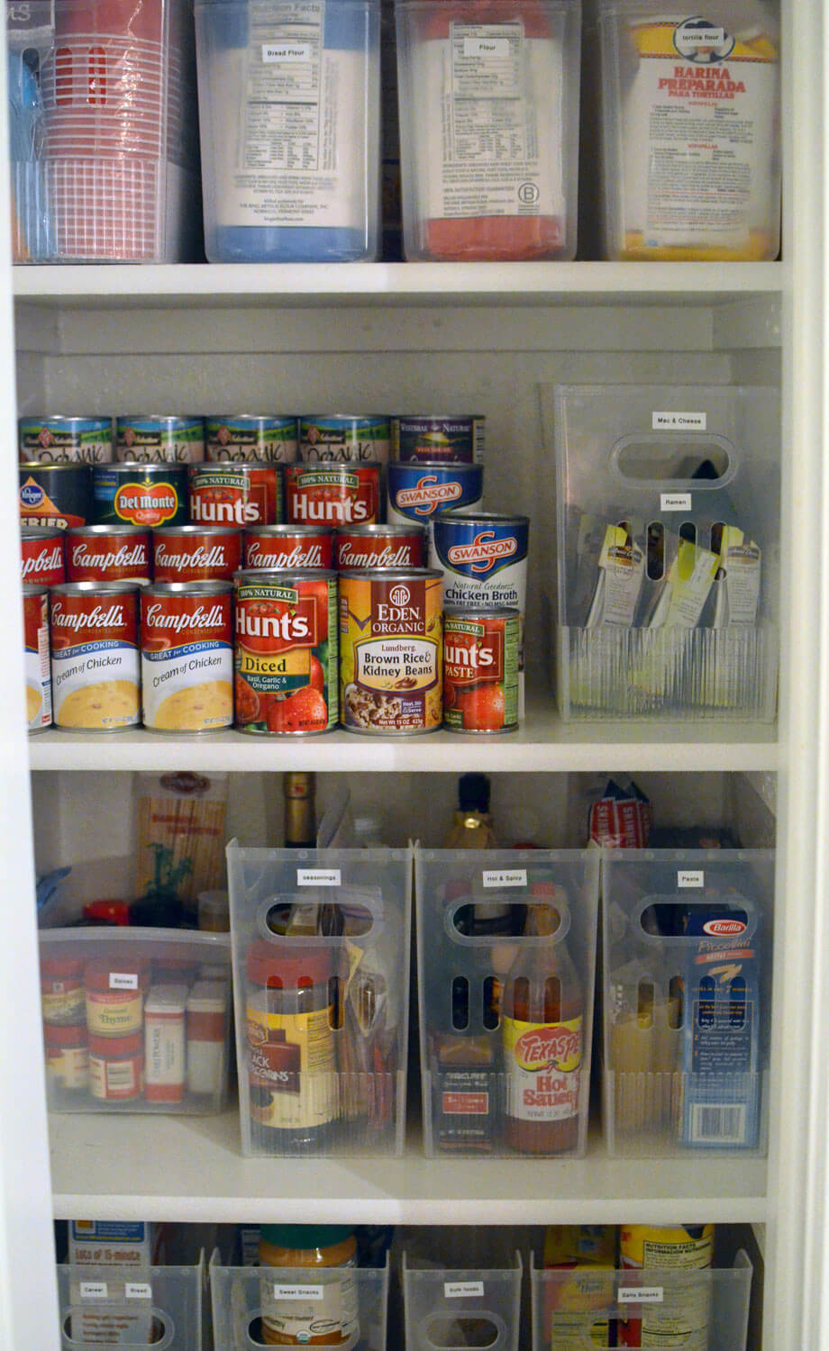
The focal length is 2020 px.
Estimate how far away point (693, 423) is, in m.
1.42
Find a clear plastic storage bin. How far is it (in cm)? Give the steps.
Pixel: (667, 550)
Opposite edges: (664, 388), (669, 715)
Size in the image = √((669 - 664)² + (715 - 388)²) = 327 px
Physical size ≈ 23.1 cm
Distance from the camera = focal length · physical size / size in the image = 2020 · 23.1 / 327 = 142.7 cm
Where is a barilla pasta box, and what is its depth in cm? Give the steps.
Pixel: (721, 1027)
Opposite edges: (718, 1146), (721, 902)
Size in the image = √((721 - 718)² + (1146 - 902)²) = 244 px
Physical size ≈ 17.3 cm
Distance from the camera = focal length · physical size / size in the image = 2020 · 17.3 / 244 = 143.2 cm
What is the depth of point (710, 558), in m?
1.42
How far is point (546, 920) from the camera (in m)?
1.46
